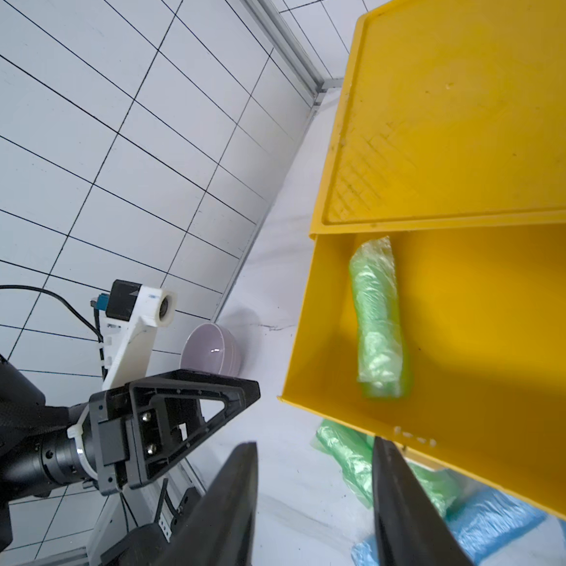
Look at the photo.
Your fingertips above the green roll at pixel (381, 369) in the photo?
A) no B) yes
A) no
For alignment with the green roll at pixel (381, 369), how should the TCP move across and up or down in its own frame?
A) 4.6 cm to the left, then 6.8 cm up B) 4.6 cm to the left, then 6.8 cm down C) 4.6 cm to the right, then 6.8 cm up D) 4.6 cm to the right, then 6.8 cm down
D) 4.6 cm to the right, then 6.8 cm down
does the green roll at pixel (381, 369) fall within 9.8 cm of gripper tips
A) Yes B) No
B) No
